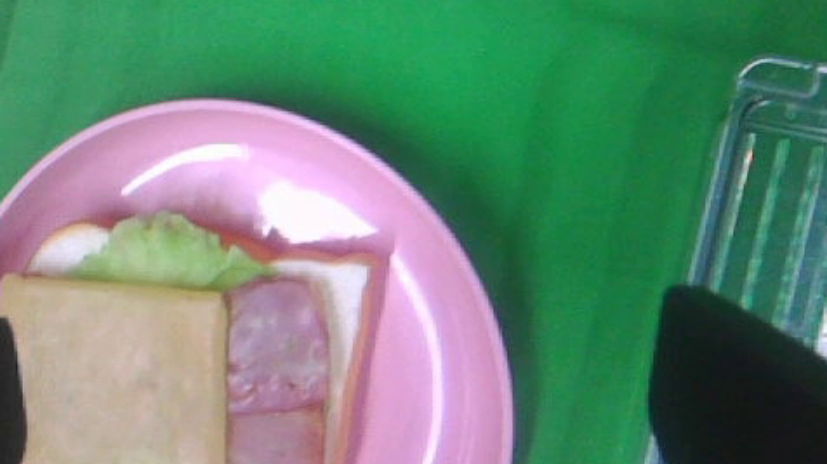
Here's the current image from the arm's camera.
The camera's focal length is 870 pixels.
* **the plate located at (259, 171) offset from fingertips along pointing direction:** 20.3 centimeters.
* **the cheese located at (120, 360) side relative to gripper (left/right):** Left.
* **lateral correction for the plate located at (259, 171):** Left.
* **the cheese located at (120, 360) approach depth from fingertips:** 16.3 centimeters.
